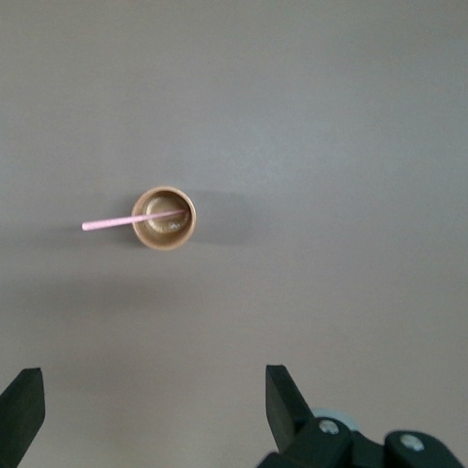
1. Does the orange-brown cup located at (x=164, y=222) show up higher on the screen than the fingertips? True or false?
True.
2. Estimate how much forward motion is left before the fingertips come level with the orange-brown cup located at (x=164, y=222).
Estimated 430 millimeters.
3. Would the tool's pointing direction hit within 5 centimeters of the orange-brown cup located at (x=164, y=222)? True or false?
true
